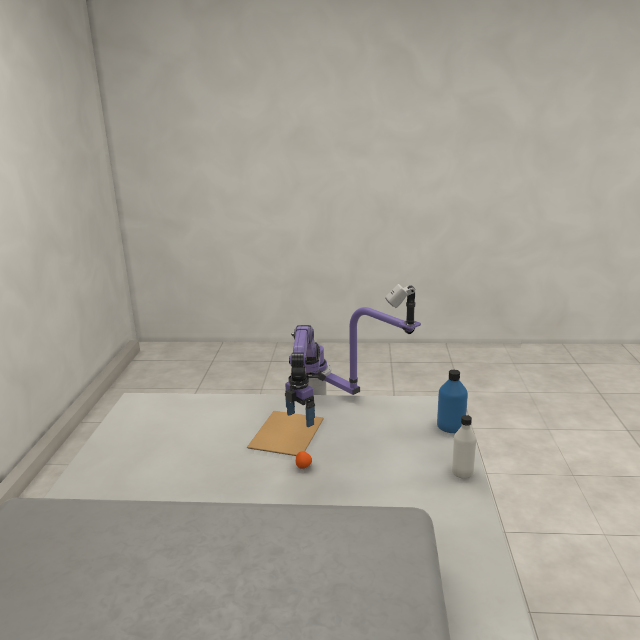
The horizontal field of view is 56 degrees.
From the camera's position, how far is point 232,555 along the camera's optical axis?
4.913 ft

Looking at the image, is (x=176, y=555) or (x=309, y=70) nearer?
(x=176, y=555)

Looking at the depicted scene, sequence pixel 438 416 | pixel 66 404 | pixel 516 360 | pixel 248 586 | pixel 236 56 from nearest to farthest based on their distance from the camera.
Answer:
1. pixel 248 586
2. pixel 438 416
3. pixel 66 404
4. pixel 236 56
5. pixel 516 360

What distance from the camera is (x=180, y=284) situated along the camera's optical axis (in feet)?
17.305

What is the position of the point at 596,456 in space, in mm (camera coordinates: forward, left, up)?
(3674, -1692, -836)

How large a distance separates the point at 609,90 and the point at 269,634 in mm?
4575

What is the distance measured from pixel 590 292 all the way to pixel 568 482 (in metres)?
2.152

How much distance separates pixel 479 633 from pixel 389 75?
402.6 cm

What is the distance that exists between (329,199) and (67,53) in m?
2.165

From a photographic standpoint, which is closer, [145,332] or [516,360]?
[516,360]

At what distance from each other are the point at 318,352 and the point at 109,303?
9.763 ft

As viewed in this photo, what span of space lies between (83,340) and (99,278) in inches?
21.61

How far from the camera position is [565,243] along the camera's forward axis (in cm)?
490.9

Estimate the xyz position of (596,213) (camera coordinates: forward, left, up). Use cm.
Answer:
(480.4, -221.3, 85.2)

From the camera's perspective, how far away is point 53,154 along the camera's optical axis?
4.022 metres

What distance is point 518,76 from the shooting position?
4.475 meters

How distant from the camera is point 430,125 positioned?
15.239 feet

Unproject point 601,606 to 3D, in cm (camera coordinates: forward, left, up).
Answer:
(263.7, -123.7, -125.9)

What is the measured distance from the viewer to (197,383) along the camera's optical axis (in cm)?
470.7

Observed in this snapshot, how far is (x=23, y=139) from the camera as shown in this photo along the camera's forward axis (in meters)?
3.668

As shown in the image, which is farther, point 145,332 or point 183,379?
point 145,332

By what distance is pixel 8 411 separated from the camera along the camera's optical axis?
3.519m

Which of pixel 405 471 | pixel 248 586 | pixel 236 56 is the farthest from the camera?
pixel 236 56
